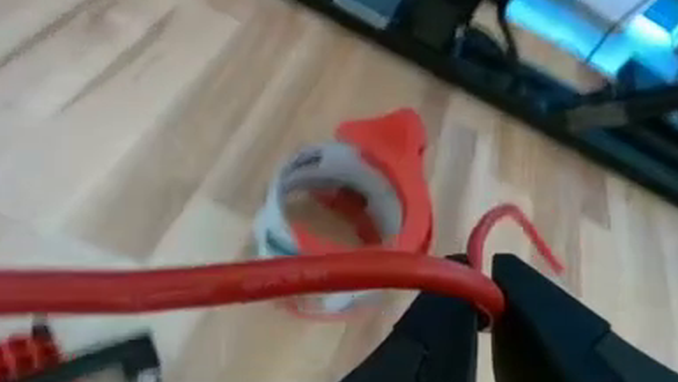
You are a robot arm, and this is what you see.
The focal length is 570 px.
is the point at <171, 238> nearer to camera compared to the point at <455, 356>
No
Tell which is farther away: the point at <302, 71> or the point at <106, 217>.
point at <302, 71>
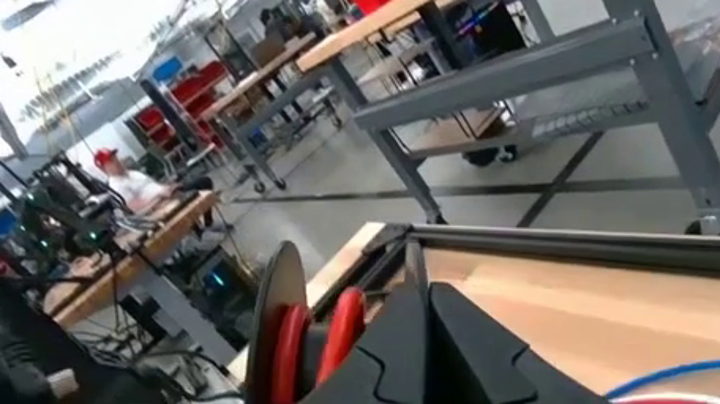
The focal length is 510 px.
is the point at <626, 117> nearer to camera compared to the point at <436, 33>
Yes
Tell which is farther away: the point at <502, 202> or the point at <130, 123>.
point at <130, 123>
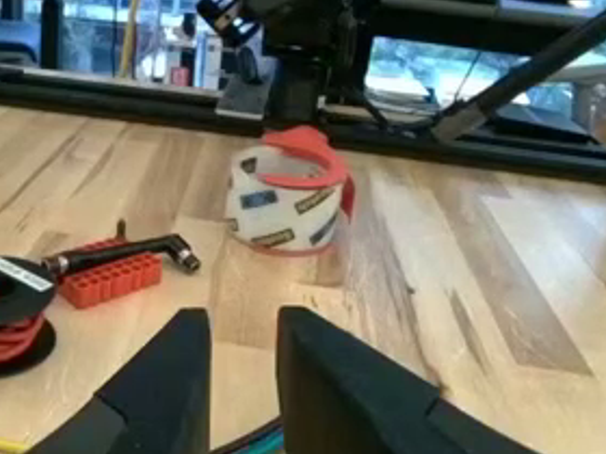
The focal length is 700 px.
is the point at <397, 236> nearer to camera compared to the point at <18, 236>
No
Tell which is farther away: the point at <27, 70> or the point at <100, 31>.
point at <100, 31>
